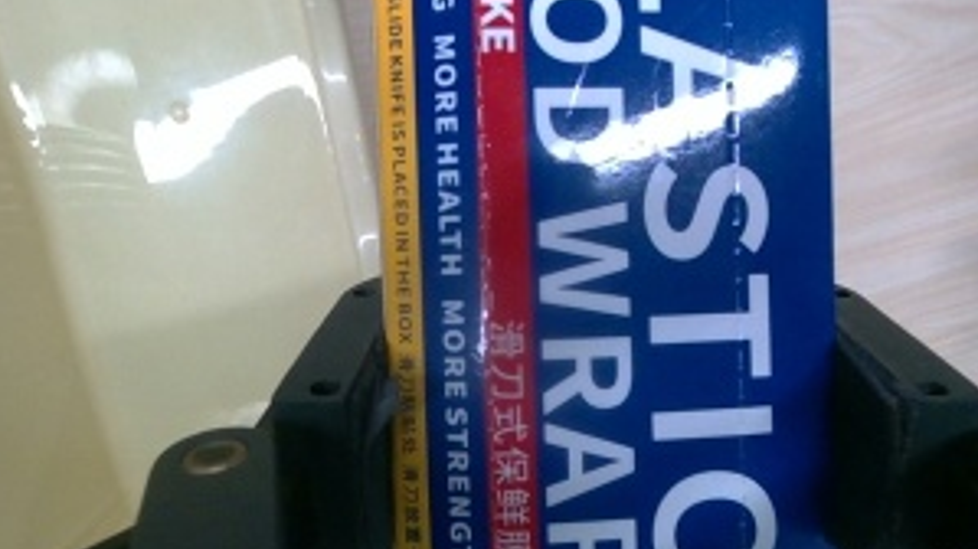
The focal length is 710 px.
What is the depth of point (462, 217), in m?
0.082
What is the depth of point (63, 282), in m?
0.317
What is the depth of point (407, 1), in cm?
8.2
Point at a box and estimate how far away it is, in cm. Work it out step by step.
Pixel: (603, 17)
Edges: (386, 283), (827, 275)
Apparent size = √((827 - 386)² + (283 - 275)²) = 441 px
True size ≈ 5.3 cm
Distance from the camera = focal length · true size / apparent size = 710 · 5.3 / 441 = 8.5 cm
